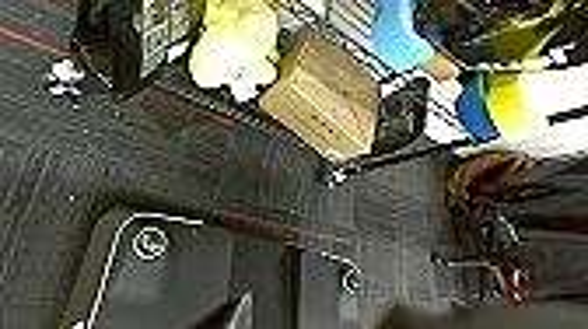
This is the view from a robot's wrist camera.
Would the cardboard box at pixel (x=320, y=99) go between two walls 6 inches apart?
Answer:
No.
